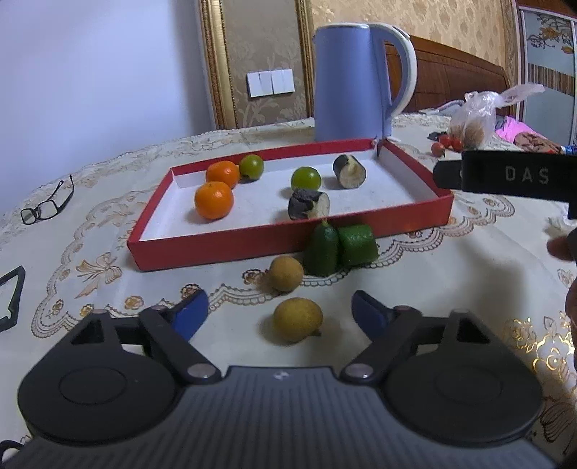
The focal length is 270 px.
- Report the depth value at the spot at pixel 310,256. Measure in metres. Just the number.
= 0.206
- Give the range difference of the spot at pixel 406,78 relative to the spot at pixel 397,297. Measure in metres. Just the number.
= 0.171
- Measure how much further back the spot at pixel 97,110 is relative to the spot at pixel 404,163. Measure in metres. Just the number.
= 0.407
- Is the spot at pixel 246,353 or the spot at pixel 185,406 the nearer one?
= spot at pixel 185,406
